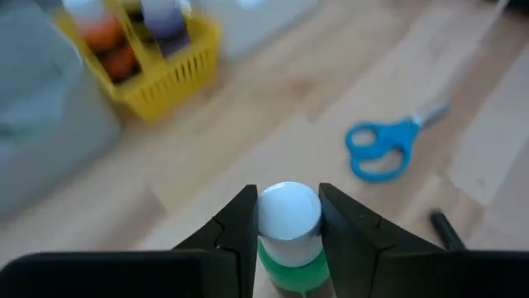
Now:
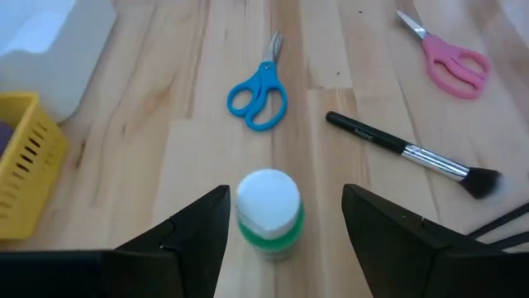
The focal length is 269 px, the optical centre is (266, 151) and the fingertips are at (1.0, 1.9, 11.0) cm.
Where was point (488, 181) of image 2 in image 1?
out of view
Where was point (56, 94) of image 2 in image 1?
[234, 37]
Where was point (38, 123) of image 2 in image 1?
[206, 50]
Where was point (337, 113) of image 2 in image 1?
[446, 218]
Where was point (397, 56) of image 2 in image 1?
out of view
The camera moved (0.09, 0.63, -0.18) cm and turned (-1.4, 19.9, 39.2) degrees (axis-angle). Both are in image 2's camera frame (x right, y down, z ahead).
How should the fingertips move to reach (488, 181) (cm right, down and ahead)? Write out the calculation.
In image 1: out of view, so can't triangulate
Depth ≈ 19.5 cm
Right of the camera ≈ 16.4 cm
Down from the camera ≈ 2.2 cm
From the fingertips = (right, down, depth) - fingertips = (16.4, 2.2, 19.5) - (1.0, 1.9, 11.0) = (15.4, 0.3, 8.5) cm
Between the fingers? no
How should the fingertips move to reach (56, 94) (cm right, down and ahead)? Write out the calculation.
In image 1: (234, 37)
Lens distortion: small
Without the rotation = (234, 37) rotated by (1.4, -19.9, -39.2) degrees = (54, 99)
Disparity in y = 99 - 94 = 5 px, too small to triangulate
Depth ≈ 24.2 cm
Right of the camera ≈ -19.2 cm
Down from the camera ≈ -5.2 cm
From the fingertips = (right, down, depth) - fingertips = (-19.2, -5.2, 24.2) - (1.0, 1.9, 11.0) = (-20.2, -7.1, 13.2) cm
Between the fingers? no
